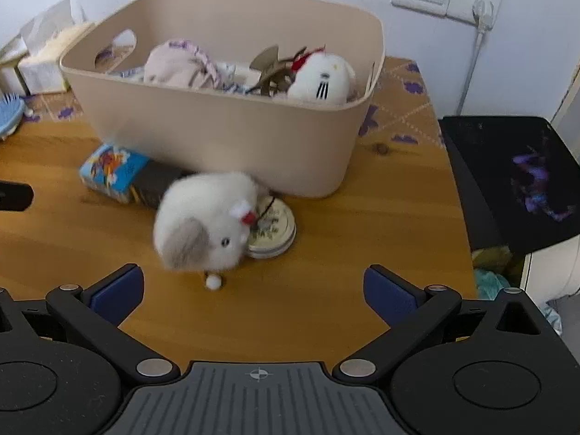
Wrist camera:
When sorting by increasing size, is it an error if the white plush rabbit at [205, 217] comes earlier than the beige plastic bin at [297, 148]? No.
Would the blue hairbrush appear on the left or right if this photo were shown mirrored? Right.
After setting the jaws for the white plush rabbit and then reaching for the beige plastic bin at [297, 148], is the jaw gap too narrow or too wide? Too narrow.
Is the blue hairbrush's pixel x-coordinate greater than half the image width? No.
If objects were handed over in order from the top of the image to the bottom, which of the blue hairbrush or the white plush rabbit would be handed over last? The white plush rabbit.
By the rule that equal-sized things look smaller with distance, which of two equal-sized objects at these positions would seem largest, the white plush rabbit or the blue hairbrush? The white plush rabbit.
